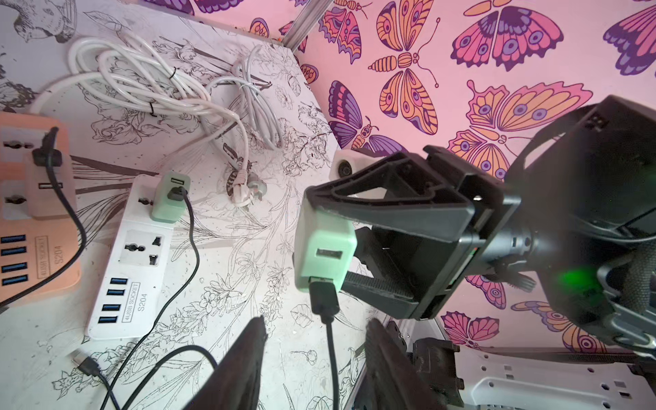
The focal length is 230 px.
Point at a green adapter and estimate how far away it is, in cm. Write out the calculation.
Location: (169, 205)
Opposite edges: (166, 222), (175, 172)
Size in the image = sqrt((175 - 166)**2 + (222 - 172)**2) = 51 px
Physical size ~ 5.2 cm
Distance = focal length * physical size / size in the image = 230 * 5.2 / 51 = 23.5 cm
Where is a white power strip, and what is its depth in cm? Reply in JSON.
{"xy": [124, 313], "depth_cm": 21.5}
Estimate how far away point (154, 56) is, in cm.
33.4
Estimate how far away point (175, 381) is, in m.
0.247
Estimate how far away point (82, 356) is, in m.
0.209
